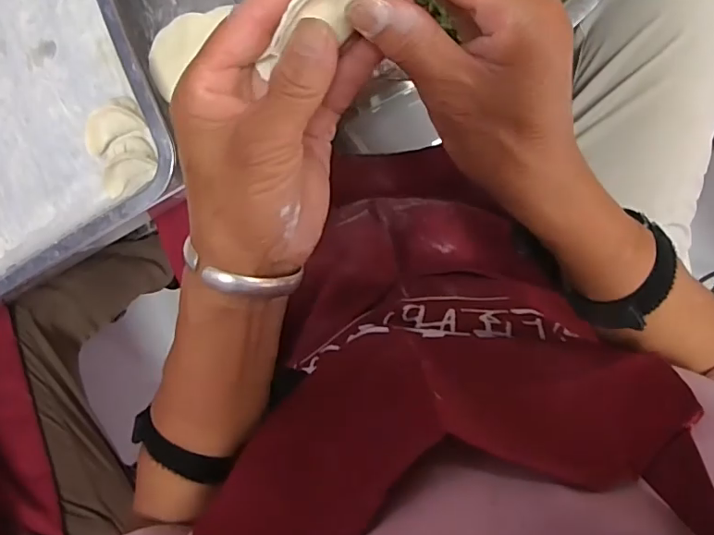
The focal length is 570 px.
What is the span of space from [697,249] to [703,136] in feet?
2.292

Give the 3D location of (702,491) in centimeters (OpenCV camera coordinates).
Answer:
(13.2, 9.5, 18.3)

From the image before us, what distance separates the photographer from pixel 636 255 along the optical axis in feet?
0.796

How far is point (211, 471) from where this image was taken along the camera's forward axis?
0.283 m

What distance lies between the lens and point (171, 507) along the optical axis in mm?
287

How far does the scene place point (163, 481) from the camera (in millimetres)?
287

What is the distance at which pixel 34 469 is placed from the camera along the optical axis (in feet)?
1.850

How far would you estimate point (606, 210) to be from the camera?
23.8 centimetres

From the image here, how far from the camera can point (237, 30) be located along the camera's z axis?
21.5cm

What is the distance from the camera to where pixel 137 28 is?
15.99 inches

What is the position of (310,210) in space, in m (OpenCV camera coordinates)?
(-0.021, -0.025, 0.253)

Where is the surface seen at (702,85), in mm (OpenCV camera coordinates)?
(273, -133, 373)

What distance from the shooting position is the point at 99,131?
40.3 cm
